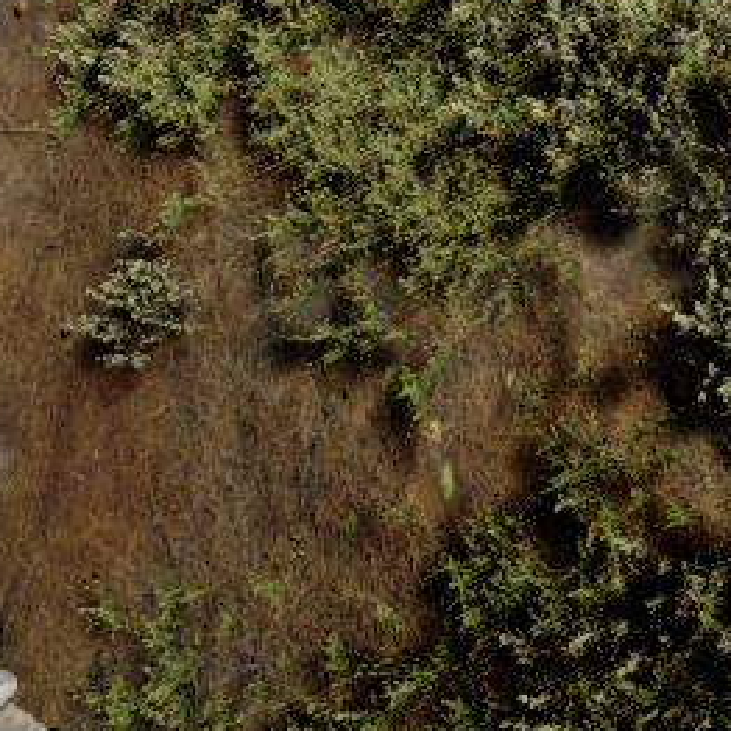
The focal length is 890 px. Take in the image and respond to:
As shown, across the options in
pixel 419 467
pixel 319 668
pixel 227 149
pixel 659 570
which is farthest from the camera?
pixel 227 149

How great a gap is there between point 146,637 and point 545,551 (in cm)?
124

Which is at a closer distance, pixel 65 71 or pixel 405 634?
pixel 405 634

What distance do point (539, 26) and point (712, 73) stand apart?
1.54ft

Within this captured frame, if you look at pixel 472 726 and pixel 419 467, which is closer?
pixel 472 726

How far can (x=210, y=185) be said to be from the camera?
2.69m

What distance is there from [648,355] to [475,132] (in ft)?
2.48

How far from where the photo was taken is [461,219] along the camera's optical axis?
2193mm

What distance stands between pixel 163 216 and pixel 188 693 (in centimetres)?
131

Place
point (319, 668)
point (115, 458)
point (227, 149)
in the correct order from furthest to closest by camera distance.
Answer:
point (115, 458), point (227, 149), point (319, 668)

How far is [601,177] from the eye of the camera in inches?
80.0

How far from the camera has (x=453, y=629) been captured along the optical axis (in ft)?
7.22

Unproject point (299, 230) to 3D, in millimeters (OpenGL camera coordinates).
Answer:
(-174, 384, -2536)

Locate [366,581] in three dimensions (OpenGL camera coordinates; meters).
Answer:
(0.02, -0.51, -2.37)

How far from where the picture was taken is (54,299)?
312cm

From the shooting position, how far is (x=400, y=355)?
234 centimetres

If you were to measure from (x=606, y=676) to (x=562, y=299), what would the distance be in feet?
2.61

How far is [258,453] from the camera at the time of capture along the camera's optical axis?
2.59m

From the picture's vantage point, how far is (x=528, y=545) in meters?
2.10

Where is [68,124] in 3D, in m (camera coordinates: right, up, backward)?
(-0.96, 0.81, -3.06)

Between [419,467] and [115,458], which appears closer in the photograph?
[419,467]

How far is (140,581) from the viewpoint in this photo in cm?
280

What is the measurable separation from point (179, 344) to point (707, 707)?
170cm
